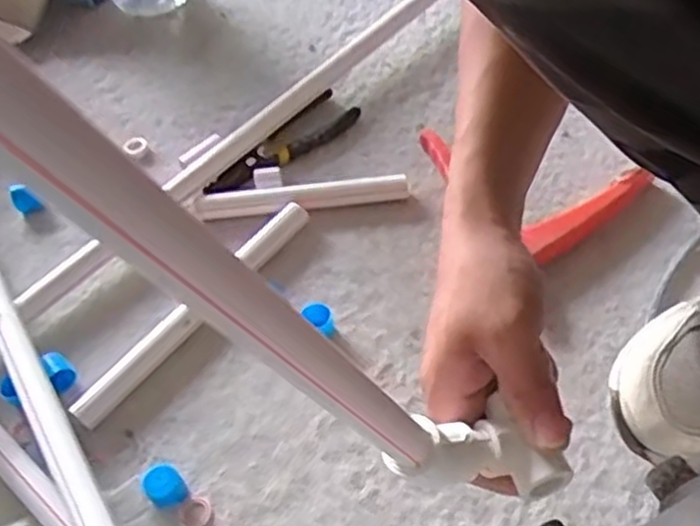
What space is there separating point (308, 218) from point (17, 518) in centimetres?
29.6

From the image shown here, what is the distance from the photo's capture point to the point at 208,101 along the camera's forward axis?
30.16 inches

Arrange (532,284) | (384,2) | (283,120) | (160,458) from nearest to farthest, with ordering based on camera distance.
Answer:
(532,284) < (160,458) < (283,120) < (384,2)

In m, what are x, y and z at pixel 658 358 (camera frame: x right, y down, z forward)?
(0.192, 0.059, 0.472)

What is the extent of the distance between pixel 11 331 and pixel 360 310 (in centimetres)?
24.5

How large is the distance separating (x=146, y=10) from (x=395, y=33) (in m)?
0.289

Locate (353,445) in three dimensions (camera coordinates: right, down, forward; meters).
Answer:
(0.003, 0.121, 0.515)

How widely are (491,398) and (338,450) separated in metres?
0.144

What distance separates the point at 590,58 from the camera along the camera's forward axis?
27.8 cm

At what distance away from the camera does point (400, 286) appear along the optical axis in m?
0.600

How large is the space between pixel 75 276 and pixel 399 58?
0.379m

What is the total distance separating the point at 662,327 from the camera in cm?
49.8

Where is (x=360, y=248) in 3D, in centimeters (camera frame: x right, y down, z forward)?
(0.9, -1.2, 62.2)

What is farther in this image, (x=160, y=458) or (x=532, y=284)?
(x=160, y=458)

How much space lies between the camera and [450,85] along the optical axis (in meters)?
0.736

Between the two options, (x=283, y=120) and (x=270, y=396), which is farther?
(x=283, y=120)

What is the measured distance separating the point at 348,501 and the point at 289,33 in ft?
1.694

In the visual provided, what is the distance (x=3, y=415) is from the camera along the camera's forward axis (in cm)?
55.6

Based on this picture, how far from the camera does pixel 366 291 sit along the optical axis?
0.601 m

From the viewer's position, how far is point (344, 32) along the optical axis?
81.1 cm

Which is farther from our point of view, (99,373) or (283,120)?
(283,120)

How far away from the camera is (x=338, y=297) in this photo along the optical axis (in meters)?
0.598

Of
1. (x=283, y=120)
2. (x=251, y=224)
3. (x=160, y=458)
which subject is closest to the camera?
(x=160, y=458)
